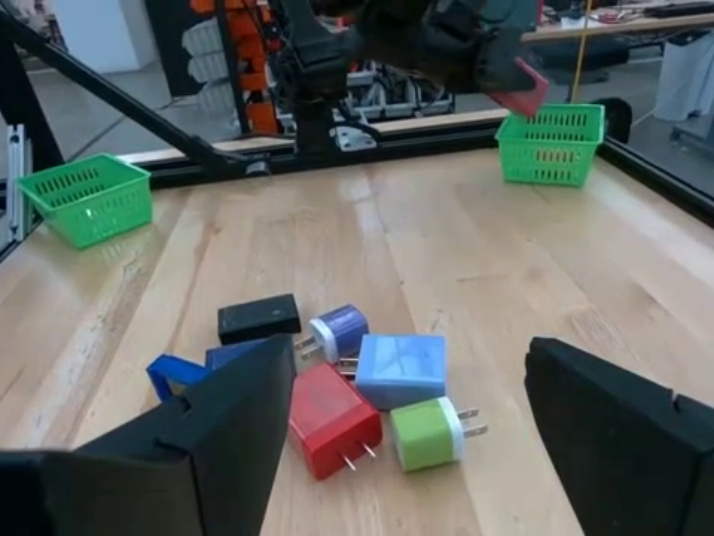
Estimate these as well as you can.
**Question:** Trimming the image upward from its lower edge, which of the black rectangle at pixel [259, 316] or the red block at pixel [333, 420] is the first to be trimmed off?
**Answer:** The red block

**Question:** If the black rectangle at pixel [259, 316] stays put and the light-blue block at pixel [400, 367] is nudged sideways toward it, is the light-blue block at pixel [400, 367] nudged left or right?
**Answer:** Left

